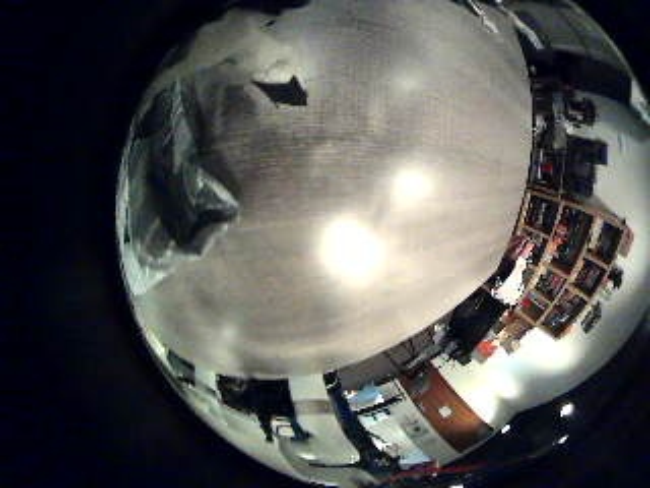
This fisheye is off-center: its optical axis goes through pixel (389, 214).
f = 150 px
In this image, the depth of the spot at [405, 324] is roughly 0.221 m.
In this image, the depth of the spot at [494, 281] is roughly 1.021 m.
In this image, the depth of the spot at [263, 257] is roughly 0.098 m.
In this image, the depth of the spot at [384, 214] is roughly 0.137 m.
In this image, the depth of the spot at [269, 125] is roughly 0.074 m.
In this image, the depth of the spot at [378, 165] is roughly 0.120 m.
